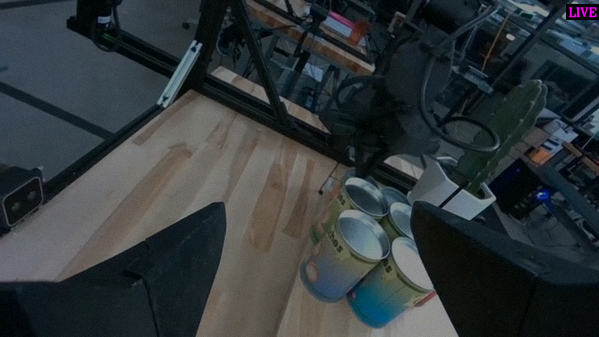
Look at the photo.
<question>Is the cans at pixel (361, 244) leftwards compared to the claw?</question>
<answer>nope</answer>
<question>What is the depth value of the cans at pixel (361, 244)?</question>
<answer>around 0.330m</answer>
